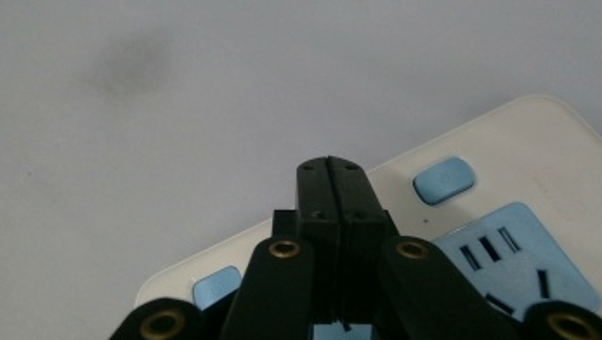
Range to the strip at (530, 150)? 12.4 centimeters
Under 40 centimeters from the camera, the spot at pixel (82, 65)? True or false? true
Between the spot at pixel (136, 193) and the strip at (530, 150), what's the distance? 16.7 centimeters
